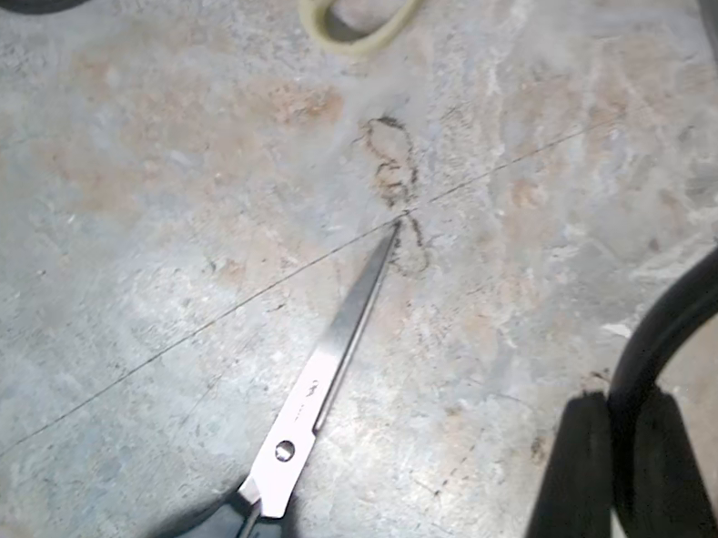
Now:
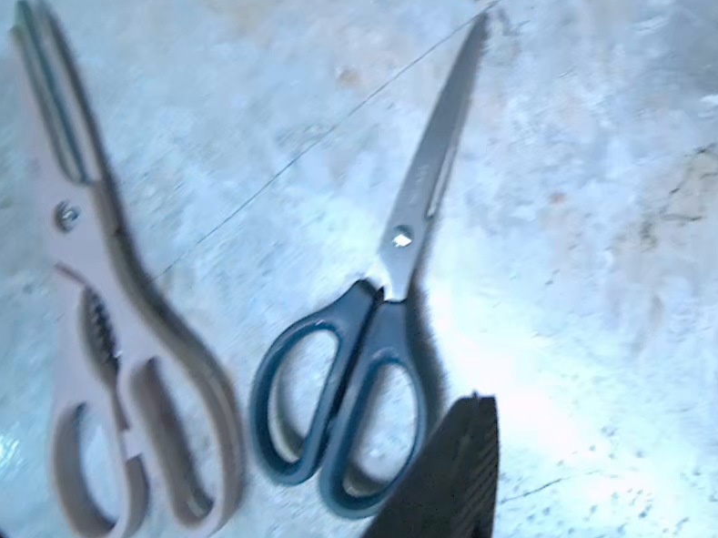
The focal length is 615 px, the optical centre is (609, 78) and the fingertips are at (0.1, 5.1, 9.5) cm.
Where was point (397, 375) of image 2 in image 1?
out of view
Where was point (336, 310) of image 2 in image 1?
[199, 530]
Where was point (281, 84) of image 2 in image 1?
[146, 269]
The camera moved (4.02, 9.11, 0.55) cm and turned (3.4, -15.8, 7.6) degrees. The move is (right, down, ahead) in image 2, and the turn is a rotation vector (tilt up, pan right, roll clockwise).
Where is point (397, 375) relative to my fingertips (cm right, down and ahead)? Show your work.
In image 1: out of view, so can't triangulate
Depth ≈ 22.3 cm
Right of the camera ≈ -7.8 cm
Down from the camera ≈ 10.1 cm
From the fingertips = (right, down, depth) - fingertips = (-7.8, 10.1, 22.3) - (0.1, 5.1, 9.5) = (-7.9, 5.0, 12.8) cm
Would closing now pinch that exact spot? no
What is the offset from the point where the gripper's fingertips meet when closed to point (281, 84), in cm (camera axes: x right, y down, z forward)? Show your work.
In image 1: (146, 269)
Lens distortion: small
Without the rotation = (146, 269) rotated by (-3.4, 15.8, -7.6) degrees = (390, 322)
Disparity in y = 322 - 84 = 238 px
Pixels from centre = 322 - 78 = 244 px
Depth = (focal length × move down - pixels from centre × move ahead) / disparity = (615 × 9.11 - 244 × 0.55) / 238 = (5602.65 - 134.2) / 238 = 5468.45 / 238 = 23.0 cm
Right of the camera = (x - centre x) × depth / focal length = (281 - 609) × 23.0 / 615 = -12.3 cm
Down from the camera = (y - centre y) × depth / focal length = (84 - 78) × 23.0 / 615 = 0.2 cm
From the fingertips = (right, down, depth) - fingertips = (-12.3, 0.2, 23.0) - (0.1, 5.1, 9.5) = (-12.4, -4.9, 13.5) cm
Would closing now pinch that exact spot? no
